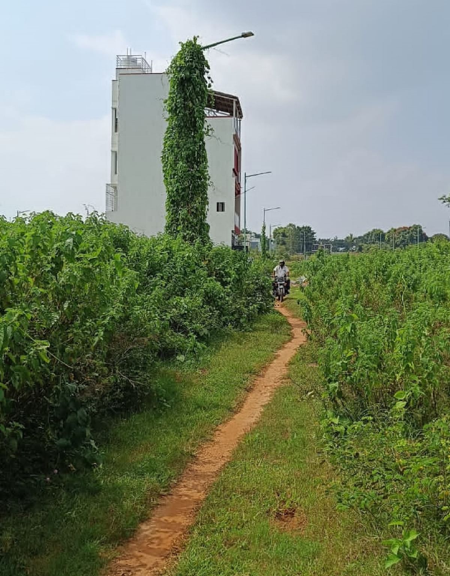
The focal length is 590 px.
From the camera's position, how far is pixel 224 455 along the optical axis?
6.41 meters

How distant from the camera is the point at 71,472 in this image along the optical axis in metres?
5.45

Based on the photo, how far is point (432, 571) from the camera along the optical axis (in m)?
3.78

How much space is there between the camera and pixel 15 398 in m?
5.07

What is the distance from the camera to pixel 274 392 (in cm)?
879

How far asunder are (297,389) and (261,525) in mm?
4145

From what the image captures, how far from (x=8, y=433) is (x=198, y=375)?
16.8 feet

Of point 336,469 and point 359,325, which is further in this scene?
point 359,325

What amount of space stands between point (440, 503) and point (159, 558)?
6.88ft

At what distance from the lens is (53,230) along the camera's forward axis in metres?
5.69

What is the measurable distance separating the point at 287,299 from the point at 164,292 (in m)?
12.9

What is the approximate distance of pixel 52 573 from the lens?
4008 millimetres

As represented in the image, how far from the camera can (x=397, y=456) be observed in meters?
4.68

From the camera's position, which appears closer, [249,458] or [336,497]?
[336,497]

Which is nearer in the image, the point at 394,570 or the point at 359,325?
the point at 394,570

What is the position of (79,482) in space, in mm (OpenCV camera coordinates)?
(-1321, 1769, 5320)

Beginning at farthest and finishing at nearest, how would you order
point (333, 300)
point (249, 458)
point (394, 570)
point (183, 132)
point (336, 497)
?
point (183, 132) → point (333, 300) → point (249, 458) → point (336, 497) → point (394, 570)

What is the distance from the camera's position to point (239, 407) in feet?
26.9

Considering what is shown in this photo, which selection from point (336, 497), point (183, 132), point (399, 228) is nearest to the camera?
point (336, 497)

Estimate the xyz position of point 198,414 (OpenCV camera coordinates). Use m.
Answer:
(-0.35, 1.64, 7.61)

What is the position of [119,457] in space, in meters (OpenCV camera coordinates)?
(-1.10, 1.75, 6.07)

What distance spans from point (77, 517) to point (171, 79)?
13.6 metres

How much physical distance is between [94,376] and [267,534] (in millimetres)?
2716
